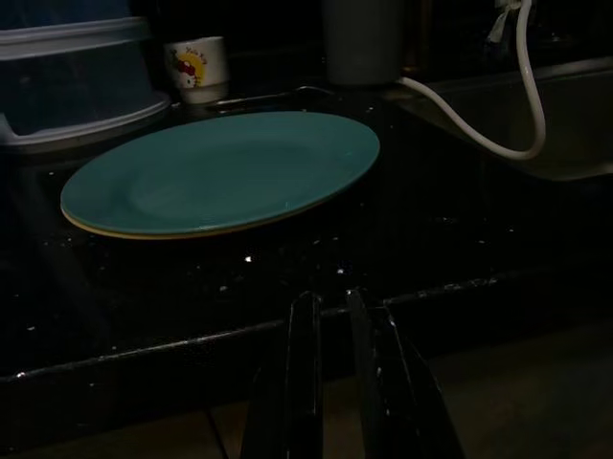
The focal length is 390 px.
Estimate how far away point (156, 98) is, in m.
0.518
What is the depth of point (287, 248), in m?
0.209
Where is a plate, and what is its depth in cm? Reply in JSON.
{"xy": [225, 172], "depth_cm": 30.3}
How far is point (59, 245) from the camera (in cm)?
23.6
